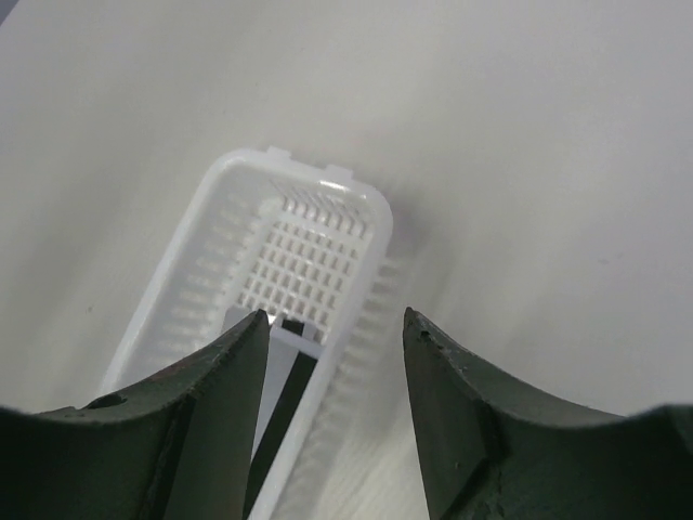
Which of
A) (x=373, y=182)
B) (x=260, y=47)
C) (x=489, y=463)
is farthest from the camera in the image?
(x=260, y=47)

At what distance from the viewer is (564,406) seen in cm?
7.3

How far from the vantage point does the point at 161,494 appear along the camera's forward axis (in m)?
0.061

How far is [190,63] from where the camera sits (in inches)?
11.65

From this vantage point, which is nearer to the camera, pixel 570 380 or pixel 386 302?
pixel 570 380

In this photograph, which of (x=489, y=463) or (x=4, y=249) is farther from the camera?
(x=4, y=249)

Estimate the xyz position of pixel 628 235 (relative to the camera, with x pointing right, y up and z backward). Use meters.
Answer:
(0.125, 0.012, -0.186)

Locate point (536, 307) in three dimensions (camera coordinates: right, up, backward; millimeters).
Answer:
(86, -20, -191)

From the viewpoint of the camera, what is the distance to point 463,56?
232 millimetres

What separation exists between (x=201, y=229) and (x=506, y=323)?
0.156m

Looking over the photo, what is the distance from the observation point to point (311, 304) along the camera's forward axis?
0.729ft

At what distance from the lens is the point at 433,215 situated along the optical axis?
0.215 meters

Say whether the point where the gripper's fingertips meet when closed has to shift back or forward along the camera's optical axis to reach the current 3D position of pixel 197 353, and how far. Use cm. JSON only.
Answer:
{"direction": "back", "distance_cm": 4.7}

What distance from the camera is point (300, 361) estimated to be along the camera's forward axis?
21.5cm

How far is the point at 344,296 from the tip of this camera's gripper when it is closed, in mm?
69

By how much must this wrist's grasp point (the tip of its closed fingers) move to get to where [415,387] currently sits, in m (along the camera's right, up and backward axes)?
(0.024, -0.016, 0.025)

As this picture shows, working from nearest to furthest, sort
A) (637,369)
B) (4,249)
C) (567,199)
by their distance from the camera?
(637,369)
(567,199)
(4,249)

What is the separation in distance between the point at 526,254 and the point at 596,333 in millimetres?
45

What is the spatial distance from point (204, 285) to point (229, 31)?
0.596 ft

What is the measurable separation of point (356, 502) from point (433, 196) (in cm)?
15.2

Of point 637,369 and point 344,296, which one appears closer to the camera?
point 637,369

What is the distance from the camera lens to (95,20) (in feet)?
1.119

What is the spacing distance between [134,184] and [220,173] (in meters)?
0.108

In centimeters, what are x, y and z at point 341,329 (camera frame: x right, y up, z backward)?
(-0.2, -2.7, -17.5)

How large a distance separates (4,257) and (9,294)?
0.100 ft

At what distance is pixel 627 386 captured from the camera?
0.173m

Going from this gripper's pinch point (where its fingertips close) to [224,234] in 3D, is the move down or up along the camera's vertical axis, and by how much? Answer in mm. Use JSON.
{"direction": "up", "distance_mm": 36}
